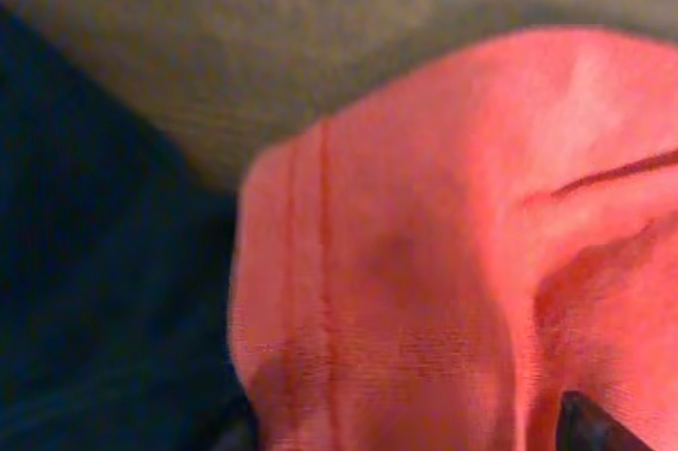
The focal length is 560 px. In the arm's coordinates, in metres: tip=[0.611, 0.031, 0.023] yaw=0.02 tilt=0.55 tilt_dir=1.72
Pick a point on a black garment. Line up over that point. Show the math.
Black garment: pixel (52, 386)
Where the gripper would land: (409, 419)
Error right in the picture ≈ -0.061 m
Error up in the picture ≈ 0.005 m
Picture right, in the arm's axes = (cos(yaw), sin(yaw)) = (cos(0.02), sin(0.02)) = (1.000, 0.020)
Picture up, in the arm's axes = (-sin(yaw), cos(yaw)) = (-0.020, 1.000)
Move = error right × picture right + error up × picture up = -0.061 × (1.000, 0.020) + 0.005 × (-0.020, 1.000) = (-0.061, 0.004) m
Goal = tip + move = (0.611, 0.031) + (-0.061, 0.004) = (0.550, 0.035) m
Distance to move = √((-0.061)² + 0.004²) = 0.061 m
Lined up already (within 0.02 m)? 0.061 ≥ 0.02, so no
